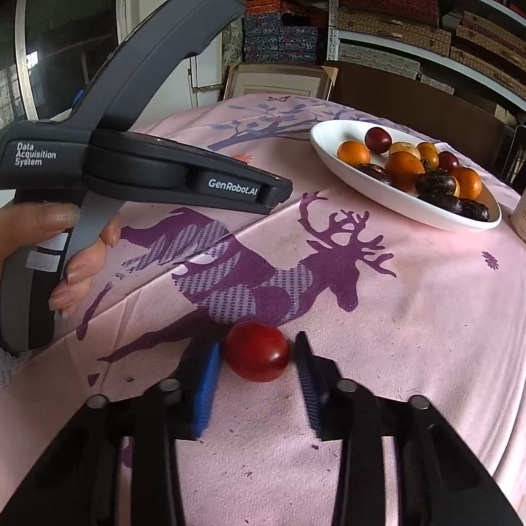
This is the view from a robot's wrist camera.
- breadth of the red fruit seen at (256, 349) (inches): 1.3
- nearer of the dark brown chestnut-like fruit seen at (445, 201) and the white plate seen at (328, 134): dark brown chestnut-like fruit
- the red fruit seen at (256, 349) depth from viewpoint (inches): 4.2
